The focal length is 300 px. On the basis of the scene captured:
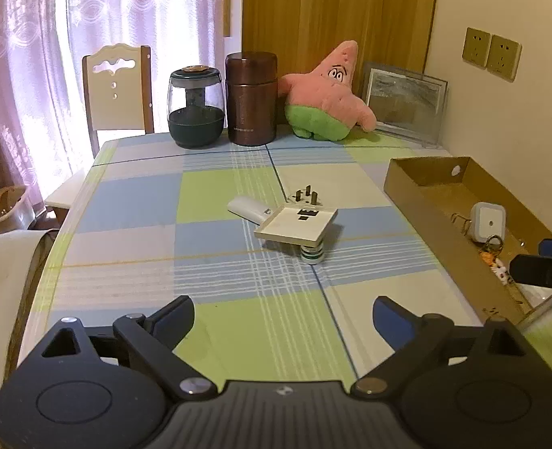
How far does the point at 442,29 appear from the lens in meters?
0.58

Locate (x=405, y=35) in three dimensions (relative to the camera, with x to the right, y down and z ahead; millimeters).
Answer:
(340, -501, 626)

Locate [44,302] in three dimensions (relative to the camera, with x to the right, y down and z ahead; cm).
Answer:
(-31.0, 10.2, 30.3)

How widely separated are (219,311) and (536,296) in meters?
0.44

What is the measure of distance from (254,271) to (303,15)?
0.57m

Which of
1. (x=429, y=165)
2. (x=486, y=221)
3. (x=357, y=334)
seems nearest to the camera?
(x=357, y=334)

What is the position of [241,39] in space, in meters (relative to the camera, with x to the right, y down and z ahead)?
(-0.079, -0.414, 0.580)

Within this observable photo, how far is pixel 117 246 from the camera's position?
393 mm

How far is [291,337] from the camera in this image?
30.6cm

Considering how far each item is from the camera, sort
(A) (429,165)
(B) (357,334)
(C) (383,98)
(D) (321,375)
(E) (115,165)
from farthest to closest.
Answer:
(C) (383,98) > (E) (115,165) > (A) (429,165) > (B) (357,334) > (D) (321,375)

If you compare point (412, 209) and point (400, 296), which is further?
point (412, 209)

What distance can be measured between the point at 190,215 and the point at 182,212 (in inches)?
0.70

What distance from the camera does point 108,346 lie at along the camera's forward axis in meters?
0.08

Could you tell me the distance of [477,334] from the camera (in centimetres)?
7.7

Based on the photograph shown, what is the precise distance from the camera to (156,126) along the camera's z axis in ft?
4.16

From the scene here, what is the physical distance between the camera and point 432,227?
1.305 feet

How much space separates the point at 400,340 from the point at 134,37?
5.186 ft

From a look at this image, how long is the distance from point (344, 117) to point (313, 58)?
0.18 meters

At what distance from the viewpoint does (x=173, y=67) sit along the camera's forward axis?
1307 mm

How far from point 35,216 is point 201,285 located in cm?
185.3

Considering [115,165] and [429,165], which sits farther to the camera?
[115,165]

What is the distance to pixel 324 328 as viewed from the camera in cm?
31.7

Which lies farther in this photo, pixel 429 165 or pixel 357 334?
pixel 429 165
